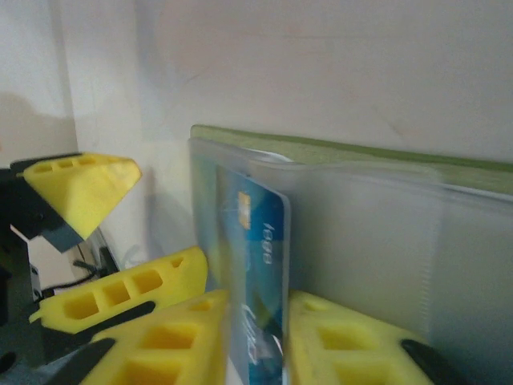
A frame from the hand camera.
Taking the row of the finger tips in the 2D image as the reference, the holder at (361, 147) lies above it.
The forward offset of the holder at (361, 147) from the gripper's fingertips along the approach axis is 0.6 centimetres.
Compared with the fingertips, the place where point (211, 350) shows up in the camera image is lower.
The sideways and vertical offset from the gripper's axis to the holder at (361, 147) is 2.5 centimetres right and 4.7 centimetres up.
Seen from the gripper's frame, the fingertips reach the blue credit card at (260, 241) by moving 0.0 centimetres right, 1.9 centimetres up and 0.5 centimetres forward.
